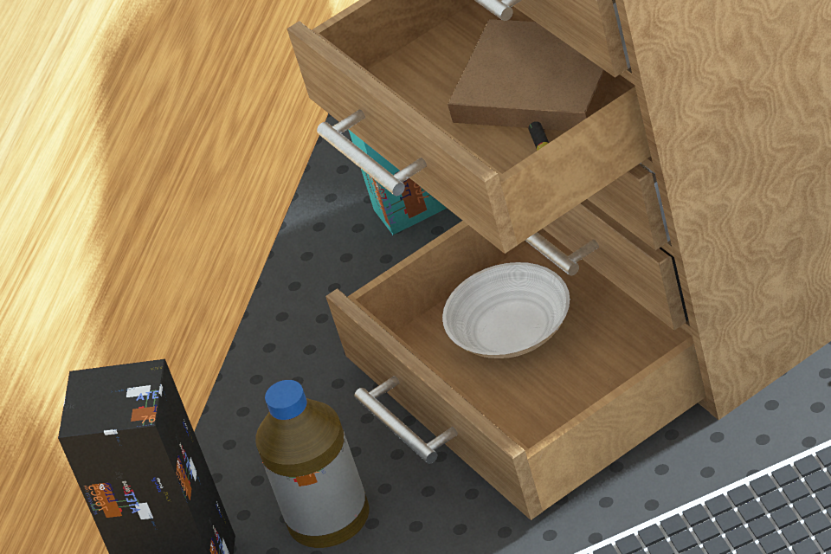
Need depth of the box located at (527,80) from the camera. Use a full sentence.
Along the camera's viewing axis, the box located at (527,80) is 2.35 m out.

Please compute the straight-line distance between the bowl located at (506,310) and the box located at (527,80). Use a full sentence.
The estimated distance from the box located at (527,80) to the bowl located at (506,310) is 0.29 m.

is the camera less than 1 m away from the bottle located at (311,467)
nope

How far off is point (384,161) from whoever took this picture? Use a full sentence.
In this image, the depth of point (384,161) is roughly 2.65 m.

